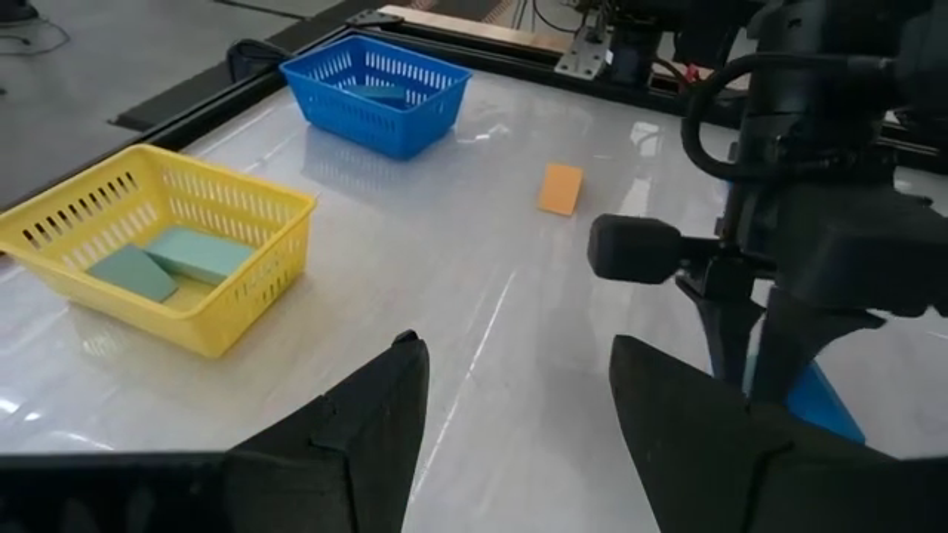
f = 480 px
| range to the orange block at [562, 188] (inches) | 16 |
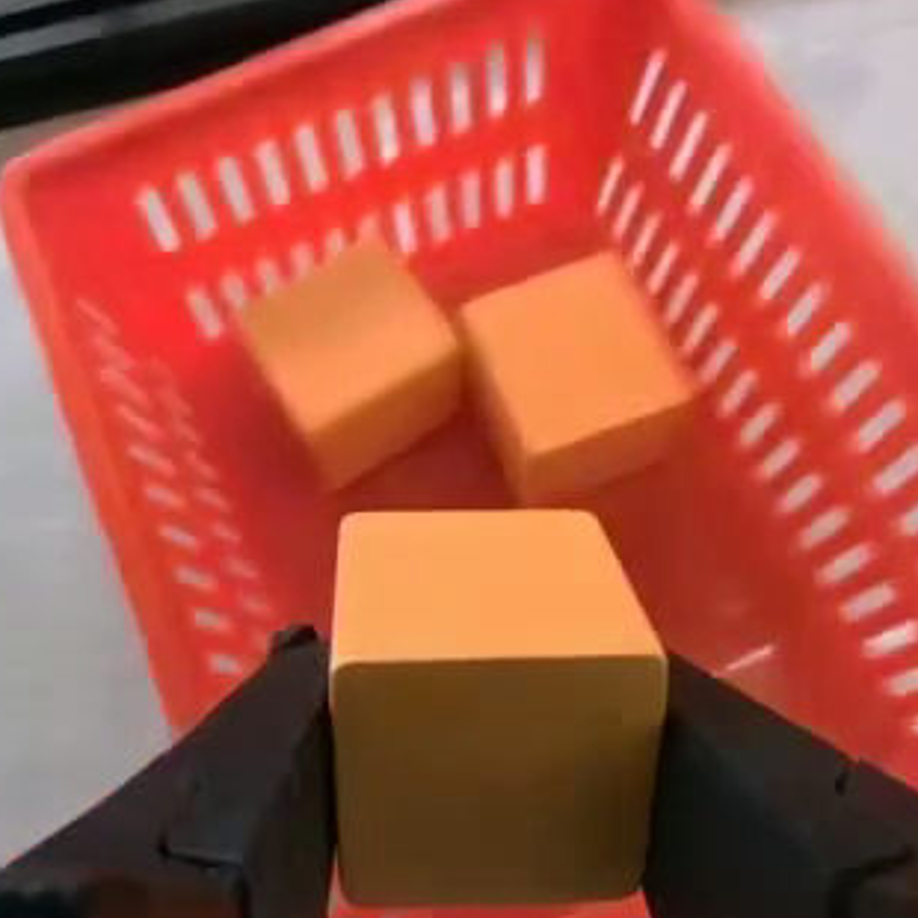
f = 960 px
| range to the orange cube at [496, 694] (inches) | 3 |
